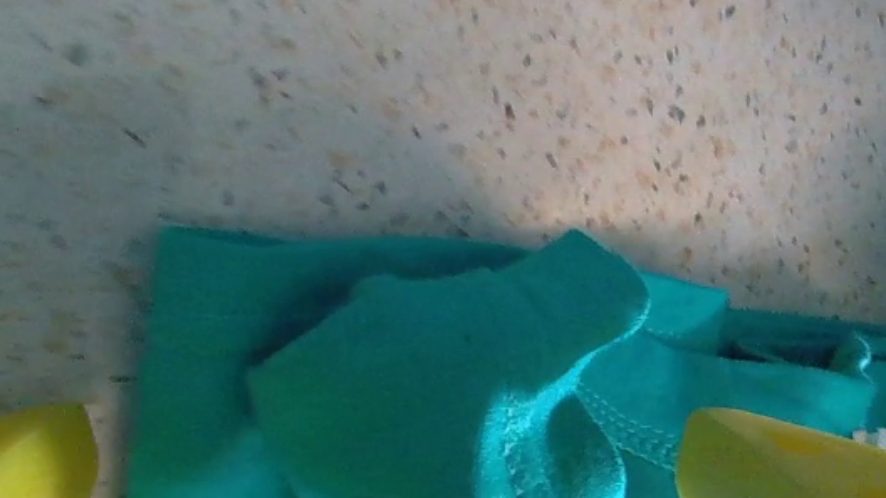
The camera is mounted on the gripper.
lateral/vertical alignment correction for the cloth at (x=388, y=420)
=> 0.0 centimetres right / 0.7 centimetres up
